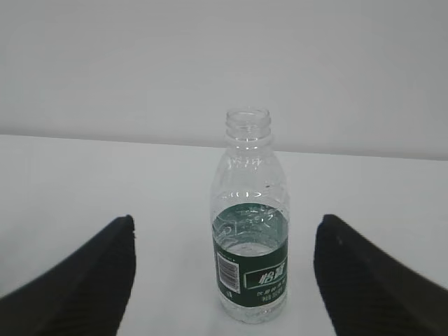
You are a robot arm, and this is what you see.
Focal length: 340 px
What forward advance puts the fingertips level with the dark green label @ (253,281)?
9.4 centimetres
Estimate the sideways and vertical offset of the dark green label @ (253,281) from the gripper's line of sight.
2.4 centimetres to the right, 11.9 centimetres down
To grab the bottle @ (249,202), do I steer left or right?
right
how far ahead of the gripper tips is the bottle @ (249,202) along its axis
10.3 centimetres
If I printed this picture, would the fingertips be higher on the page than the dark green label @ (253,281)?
yes
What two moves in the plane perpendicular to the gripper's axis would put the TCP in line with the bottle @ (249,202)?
2.1 centimetres to the right, 5.5 centimetres down
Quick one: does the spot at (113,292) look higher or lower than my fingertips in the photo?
lower
